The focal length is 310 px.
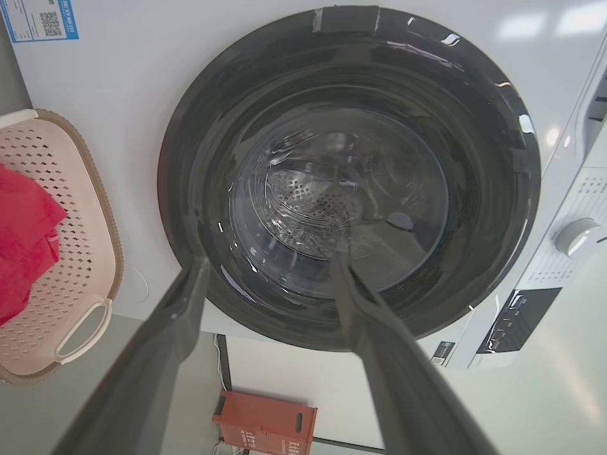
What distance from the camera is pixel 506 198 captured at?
0.429 m

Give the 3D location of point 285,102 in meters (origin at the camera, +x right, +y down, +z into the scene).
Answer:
(-0.024, -0.165, 0.416)

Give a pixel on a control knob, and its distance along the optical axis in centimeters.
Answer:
[580, 237], 47.8 centimeters

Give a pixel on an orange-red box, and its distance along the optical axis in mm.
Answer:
(265, 429), 1797 mm

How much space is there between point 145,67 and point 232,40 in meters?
0.129

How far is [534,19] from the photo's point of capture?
379 millimetres

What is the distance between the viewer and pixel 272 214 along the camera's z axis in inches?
21.02

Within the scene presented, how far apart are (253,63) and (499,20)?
288 mm

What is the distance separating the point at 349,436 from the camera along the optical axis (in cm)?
203.0

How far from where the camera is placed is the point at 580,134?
427 millimetres

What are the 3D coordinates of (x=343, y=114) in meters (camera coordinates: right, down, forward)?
(0.054, -0.153, 0.435)

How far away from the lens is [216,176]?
45.9cm

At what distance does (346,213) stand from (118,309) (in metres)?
0.547

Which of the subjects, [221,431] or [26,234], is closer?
[26,234]

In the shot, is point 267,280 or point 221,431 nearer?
point 267,280

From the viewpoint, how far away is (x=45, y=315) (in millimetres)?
429

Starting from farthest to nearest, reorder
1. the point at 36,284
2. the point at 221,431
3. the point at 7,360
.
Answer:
the point at 221,431 → the point at 36,284 → the point at 7,360

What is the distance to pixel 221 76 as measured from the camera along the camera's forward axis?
1.256ft

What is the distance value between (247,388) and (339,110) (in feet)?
6.415
